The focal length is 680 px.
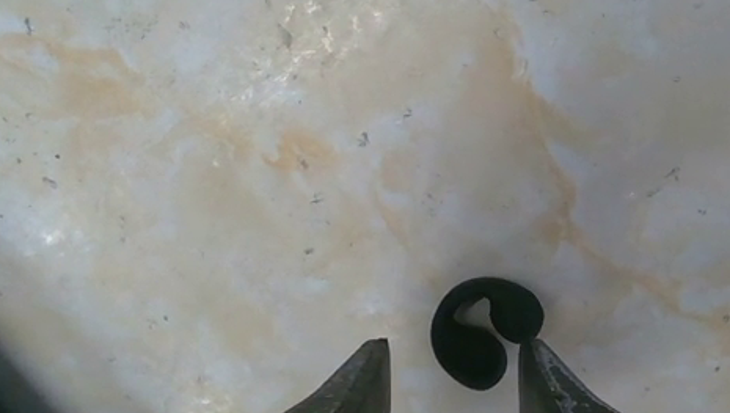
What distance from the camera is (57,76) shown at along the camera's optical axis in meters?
0.17

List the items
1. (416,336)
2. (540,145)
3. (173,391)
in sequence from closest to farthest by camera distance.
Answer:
(540,145) < (416,336) < (173,391)

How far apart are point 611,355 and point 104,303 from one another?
12.9cm

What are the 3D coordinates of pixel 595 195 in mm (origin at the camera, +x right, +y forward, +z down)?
(52, 147, -3)

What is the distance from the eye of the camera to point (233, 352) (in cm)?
18.1

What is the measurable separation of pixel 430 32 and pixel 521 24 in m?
0.02

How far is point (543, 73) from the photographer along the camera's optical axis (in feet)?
0.46

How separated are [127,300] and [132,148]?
0.04 metres

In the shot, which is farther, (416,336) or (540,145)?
(416,336)

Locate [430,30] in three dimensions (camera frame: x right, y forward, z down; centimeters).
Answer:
(1.4, 14.5, -3.7)

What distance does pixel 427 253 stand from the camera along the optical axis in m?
0.16

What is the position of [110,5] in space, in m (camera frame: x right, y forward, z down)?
(-0.053, 0.159, -0.043)

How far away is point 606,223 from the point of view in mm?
148

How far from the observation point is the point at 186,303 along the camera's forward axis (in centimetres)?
17.9

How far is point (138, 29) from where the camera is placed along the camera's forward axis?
15.9 cm

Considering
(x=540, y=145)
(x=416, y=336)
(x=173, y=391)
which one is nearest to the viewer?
(x=540, y=145)

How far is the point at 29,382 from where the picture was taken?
7.81 inches

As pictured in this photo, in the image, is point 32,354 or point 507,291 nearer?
point 507,291

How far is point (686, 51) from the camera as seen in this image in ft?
0.44

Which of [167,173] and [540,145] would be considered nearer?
[540,145]

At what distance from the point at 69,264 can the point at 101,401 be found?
1.59 inches
